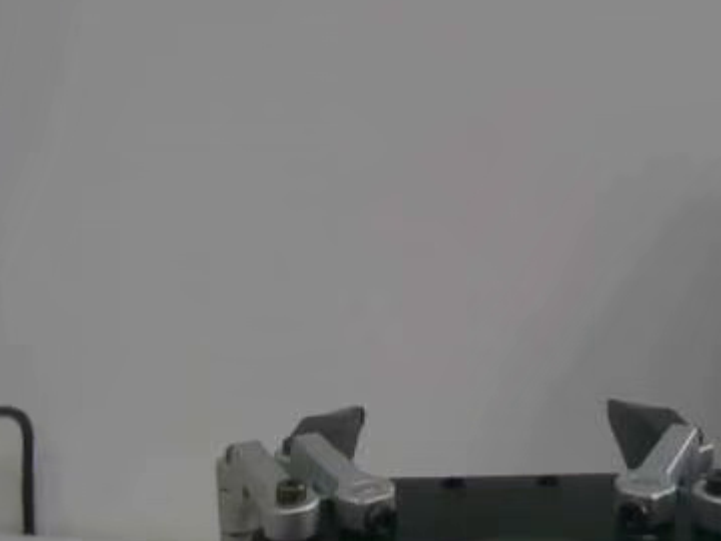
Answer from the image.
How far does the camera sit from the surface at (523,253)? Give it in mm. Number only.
588

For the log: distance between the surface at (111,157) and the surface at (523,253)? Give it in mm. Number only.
349

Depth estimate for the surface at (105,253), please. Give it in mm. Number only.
549

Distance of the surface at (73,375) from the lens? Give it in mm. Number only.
543

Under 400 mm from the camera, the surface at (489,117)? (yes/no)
no

